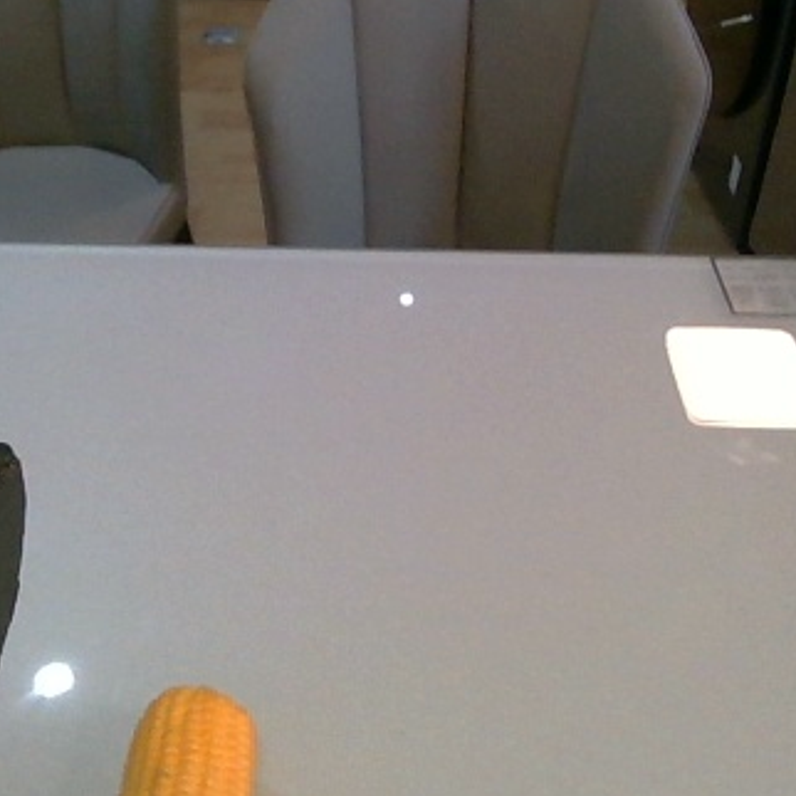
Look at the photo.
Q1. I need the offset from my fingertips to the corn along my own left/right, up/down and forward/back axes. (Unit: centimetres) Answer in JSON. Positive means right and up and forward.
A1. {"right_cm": -6.8, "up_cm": -28.2, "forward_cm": 15.0}

